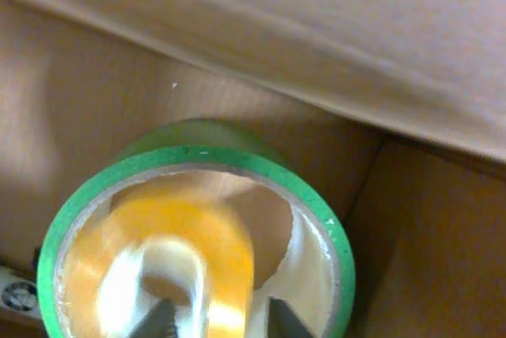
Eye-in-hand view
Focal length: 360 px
How far are the pincers' tips from the green tape roll? (in centimeters)

The gap from the gripper tips to the green tape roll is around 4.7 cm.

